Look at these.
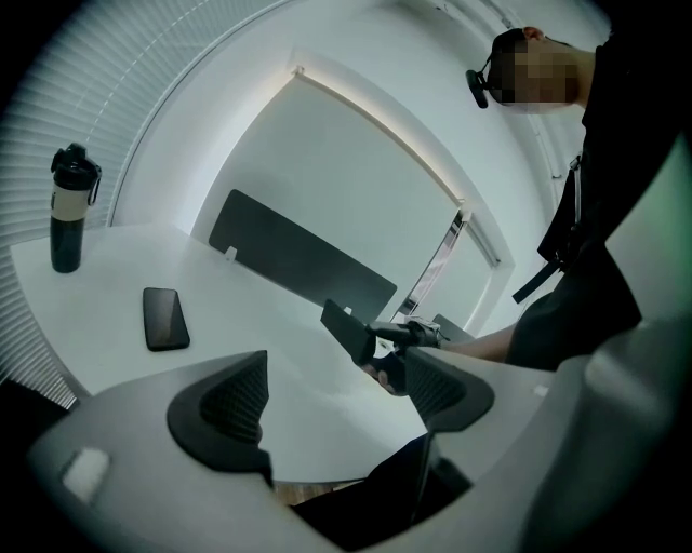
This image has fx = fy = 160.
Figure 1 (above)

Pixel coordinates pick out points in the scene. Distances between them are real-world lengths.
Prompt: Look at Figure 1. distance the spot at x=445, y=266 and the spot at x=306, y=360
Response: About 105.2 centimetres.

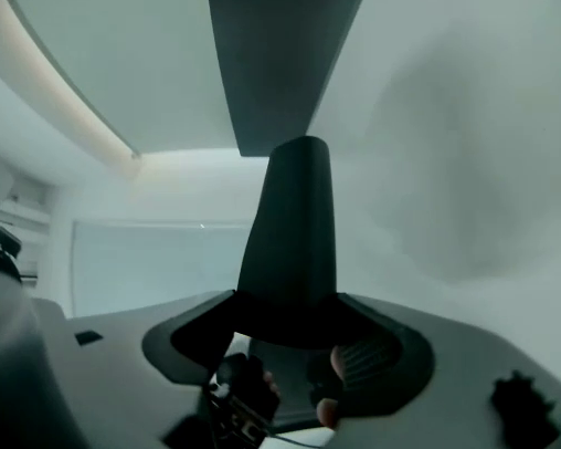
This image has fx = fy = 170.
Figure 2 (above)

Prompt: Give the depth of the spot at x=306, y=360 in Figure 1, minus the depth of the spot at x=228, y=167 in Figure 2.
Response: -56.9 centimetres.

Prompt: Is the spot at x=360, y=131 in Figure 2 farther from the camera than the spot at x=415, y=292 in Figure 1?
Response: Nope.

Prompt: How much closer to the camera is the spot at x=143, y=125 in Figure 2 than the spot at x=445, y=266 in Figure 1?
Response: 40.9 centimetres.

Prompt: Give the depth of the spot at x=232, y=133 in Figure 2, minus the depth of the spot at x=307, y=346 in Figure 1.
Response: 35.3 centimetres.

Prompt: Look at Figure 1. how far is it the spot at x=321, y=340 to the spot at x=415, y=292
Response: About 79.3 centimetres.

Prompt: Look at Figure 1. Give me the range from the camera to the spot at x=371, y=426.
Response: About 25.2 centimetres.

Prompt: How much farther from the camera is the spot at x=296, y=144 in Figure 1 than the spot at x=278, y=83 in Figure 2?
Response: 33.0 centimetres.

